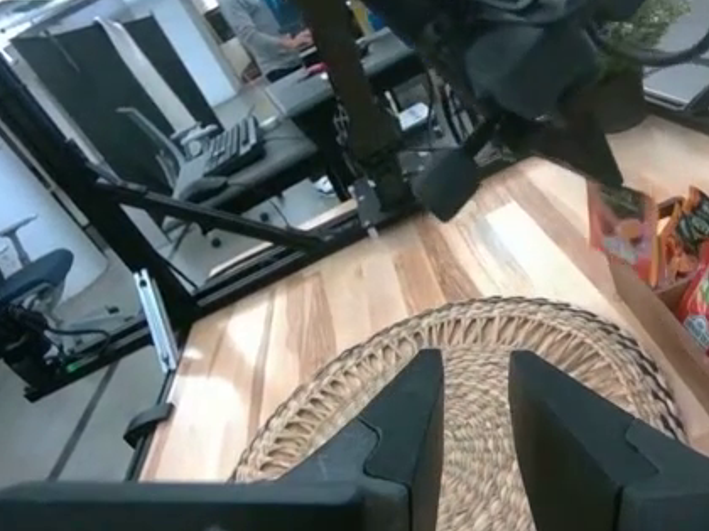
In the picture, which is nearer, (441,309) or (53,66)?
(441,309)

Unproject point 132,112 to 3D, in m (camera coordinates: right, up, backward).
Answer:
(-1.390, 0.973, -3.682)

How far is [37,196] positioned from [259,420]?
394.5cm

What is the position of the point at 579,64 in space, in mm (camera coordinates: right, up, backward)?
(115, 103, -270)

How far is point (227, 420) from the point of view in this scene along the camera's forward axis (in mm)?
586

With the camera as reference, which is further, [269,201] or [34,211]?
[34,211]

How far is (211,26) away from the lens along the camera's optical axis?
447.0 cm

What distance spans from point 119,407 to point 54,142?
215.5cm

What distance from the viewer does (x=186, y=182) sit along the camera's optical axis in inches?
49.63

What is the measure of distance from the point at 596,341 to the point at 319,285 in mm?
409

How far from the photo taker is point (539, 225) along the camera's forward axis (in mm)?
605

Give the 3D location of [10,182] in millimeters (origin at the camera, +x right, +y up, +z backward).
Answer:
(-2198, 532, -3829)

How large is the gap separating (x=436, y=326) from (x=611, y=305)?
17.0 centimetres

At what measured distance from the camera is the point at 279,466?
0.482 metres

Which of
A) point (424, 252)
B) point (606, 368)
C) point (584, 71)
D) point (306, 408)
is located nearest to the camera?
point (584, 71)

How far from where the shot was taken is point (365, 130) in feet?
2.368

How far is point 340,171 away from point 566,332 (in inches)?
30.17

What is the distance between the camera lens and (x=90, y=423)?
2.589 meters

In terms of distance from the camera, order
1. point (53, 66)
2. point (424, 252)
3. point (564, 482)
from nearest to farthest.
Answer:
1. point (564, 482)
2. point (424, 252)
3. point (53, 66)

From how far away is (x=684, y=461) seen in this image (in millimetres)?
58

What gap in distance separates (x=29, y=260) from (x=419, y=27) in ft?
12.714

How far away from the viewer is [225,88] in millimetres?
4622

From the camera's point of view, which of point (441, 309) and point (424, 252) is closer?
point (441, 309)
